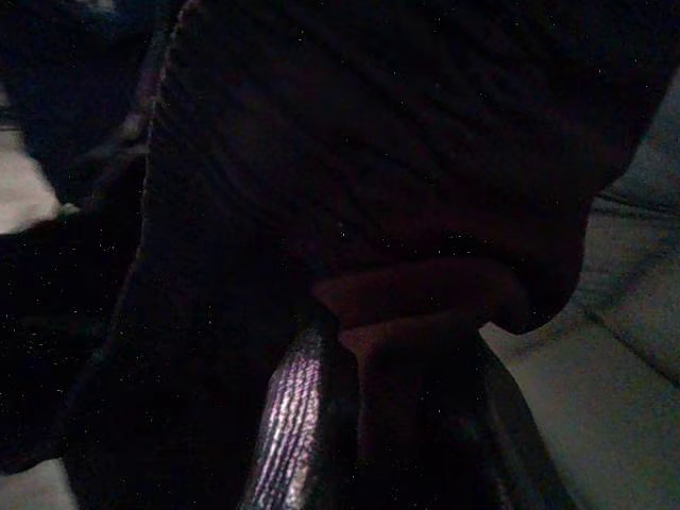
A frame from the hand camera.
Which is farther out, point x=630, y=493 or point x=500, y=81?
Point x=630, y=493
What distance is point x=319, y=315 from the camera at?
About 6.8 cm
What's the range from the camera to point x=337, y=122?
About 6.8 cm
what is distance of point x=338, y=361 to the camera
About 6.3 cm
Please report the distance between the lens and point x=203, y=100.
About 7.6 cm
